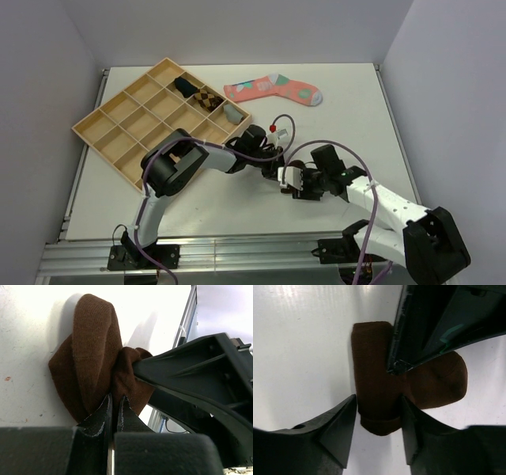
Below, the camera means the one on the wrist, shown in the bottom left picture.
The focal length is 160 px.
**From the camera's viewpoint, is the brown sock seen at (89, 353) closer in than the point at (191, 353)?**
Yes.

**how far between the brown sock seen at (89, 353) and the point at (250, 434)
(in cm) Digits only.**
11.3

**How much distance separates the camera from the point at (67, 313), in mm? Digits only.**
109

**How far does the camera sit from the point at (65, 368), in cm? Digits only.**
10.5

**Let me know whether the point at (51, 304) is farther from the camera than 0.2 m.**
No.

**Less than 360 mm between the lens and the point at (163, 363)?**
Yes.

